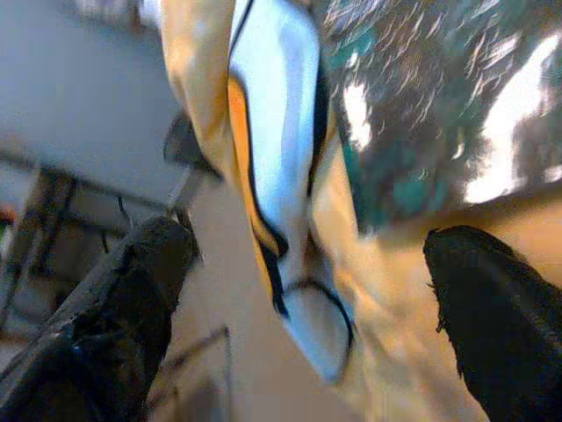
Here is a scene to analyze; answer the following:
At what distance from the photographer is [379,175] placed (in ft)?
0.373

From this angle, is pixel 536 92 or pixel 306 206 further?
pixel 306 206

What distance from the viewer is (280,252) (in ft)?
0.624

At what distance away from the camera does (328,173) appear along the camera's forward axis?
0.157 meters

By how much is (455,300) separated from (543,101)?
0.050 metres

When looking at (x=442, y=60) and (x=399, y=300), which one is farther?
(x=399, y=300)

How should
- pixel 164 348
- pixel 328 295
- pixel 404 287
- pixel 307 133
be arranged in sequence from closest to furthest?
pixel 164 348 < pixel 404 287 < pixel 307 133 < pixel 328 295

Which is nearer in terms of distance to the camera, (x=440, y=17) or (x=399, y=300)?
(x=440, y=17)

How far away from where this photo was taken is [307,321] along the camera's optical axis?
219 mm

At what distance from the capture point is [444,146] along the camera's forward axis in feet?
0.322

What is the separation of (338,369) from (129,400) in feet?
0.685

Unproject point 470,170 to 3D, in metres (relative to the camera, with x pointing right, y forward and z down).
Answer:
(0.050, 0.093, -0.010)

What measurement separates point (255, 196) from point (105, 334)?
4.93 inches

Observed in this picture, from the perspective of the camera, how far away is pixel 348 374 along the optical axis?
25.0 cm

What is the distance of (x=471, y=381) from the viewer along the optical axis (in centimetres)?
7.9

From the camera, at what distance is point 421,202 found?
4.05 inches

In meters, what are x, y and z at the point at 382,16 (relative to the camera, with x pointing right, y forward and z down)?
(0.033, 0.115, -0.062)

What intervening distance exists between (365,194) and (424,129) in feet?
0.088

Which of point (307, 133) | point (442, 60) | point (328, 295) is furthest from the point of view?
point (328, 295)

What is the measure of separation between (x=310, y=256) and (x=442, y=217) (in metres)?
0.101

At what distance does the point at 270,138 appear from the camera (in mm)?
170

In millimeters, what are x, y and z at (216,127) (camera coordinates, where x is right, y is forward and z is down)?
(-55, 306, -69)

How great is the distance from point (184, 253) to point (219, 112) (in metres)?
0.221
